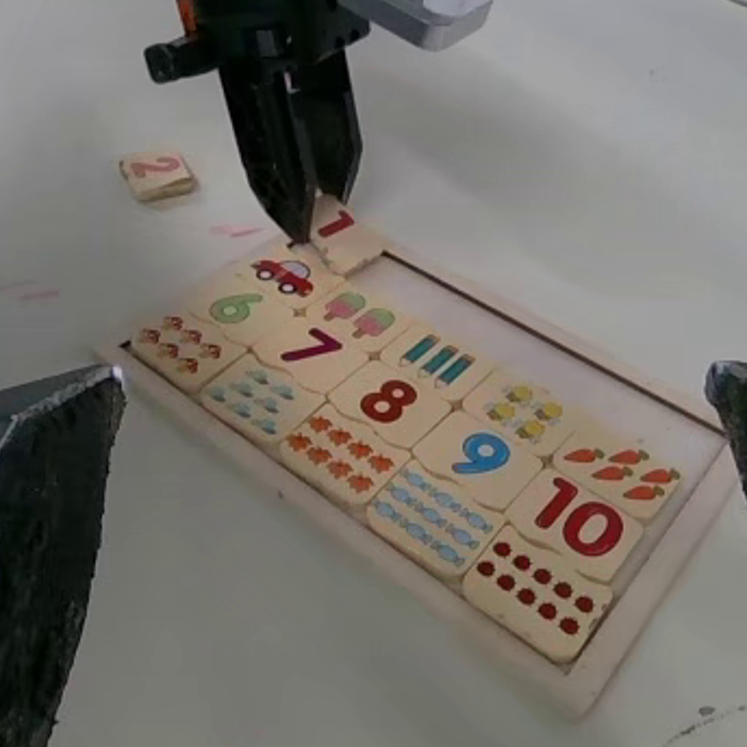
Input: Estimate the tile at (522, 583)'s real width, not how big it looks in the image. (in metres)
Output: roughly 0.036 metres
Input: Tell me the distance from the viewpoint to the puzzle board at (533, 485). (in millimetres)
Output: 261 millimetres, roughly.
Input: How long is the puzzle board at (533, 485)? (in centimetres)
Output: About 19.4 centimetres.
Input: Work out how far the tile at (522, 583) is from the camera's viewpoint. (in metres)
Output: Around 0.235 metres.
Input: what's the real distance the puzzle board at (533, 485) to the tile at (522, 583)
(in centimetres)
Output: approx 3.6 centimetres
